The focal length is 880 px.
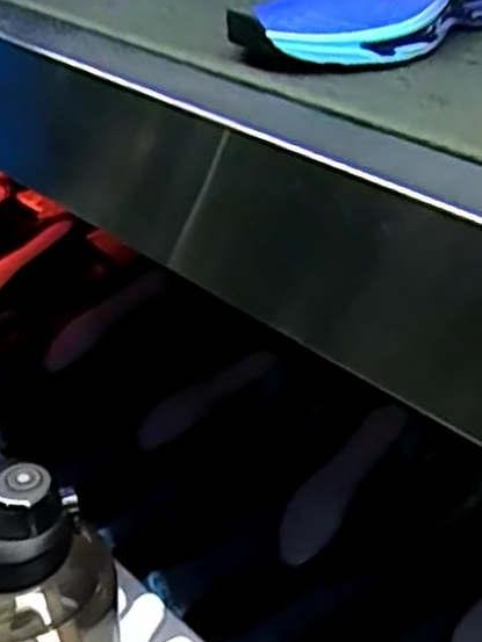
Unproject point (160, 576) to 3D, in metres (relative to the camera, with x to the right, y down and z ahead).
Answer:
(-0.071, 0.228, 0.768)

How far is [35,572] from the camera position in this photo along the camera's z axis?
0.48m

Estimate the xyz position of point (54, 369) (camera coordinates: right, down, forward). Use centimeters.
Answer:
(-22.6, 5.9, 105.6)

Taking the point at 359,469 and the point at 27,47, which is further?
the point at 359,469

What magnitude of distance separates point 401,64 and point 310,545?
1.534ft

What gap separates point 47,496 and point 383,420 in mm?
464

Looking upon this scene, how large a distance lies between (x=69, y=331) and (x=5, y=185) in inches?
15.76

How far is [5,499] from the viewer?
18.95 inches

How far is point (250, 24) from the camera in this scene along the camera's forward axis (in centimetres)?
49.4

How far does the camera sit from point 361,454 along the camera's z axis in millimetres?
858

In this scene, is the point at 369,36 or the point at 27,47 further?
the point at 27,47

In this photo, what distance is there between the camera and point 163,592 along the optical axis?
75.9 centimetres

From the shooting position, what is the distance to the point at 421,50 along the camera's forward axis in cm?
52.0

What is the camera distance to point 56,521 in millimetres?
490

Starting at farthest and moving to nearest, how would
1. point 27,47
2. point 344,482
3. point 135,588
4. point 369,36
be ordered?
point 344,482 > point 135,588 > point 27,47 > point 369,36

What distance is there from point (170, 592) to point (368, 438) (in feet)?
0.81

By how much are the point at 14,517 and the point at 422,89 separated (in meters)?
0.32

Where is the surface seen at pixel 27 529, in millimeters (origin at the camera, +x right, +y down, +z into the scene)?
(-119, 116, 476)

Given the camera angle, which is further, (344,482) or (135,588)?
(344,482)

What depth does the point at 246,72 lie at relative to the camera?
0.50 meters

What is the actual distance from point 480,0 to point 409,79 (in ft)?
0.31

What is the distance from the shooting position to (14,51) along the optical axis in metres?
0.57

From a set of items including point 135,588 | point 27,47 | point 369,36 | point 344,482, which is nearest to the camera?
point 369,36
